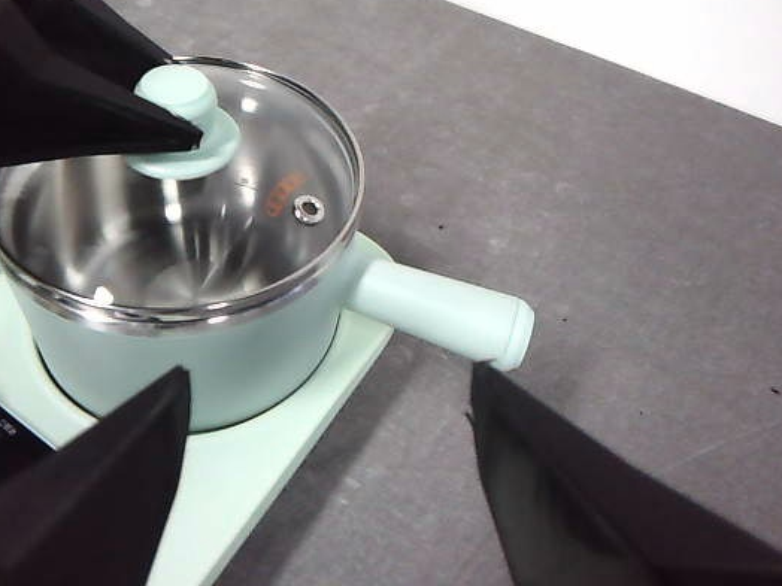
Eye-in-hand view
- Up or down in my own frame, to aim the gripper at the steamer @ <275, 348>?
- Down
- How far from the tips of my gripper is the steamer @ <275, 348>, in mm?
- About 156 mm
